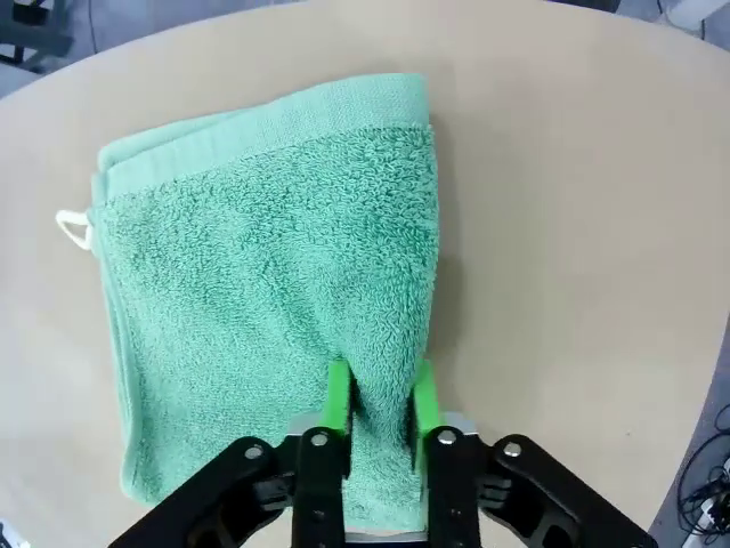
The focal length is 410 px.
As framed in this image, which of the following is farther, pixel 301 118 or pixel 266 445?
pixel 301 118

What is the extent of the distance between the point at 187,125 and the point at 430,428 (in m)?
0.159

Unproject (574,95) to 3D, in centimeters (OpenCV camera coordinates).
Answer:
(8.3, -7.5, 14.0)

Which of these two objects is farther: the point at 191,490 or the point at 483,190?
the point at 483,190

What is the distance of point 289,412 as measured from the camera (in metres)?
0.162

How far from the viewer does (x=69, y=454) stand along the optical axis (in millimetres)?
269

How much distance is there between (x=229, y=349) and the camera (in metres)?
0.163

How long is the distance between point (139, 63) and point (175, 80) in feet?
0.106

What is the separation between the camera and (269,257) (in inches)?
5.88

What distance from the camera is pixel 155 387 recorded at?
176 millimetres

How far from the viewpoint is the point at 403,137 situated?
12.6 centimetres

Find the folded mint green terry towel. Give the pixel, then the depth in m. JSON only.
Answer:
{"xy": [264, 252], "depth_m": 0.150}

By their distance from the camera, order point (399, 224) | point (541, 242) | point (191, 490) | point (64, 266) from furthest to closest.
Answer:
point (64, 266), point (541, 242), point (399, 224), point (191, 490)

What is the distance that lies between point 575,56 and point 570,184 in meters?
0.055

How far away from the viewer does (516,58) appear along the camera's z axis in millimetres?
142

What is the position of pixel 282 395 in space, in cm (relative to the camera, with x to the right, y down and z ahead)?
(-3.4, 4.5, 16.1)

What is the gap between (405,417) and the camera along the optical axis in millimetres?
136

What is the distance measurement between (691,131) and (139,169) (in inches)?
9.51
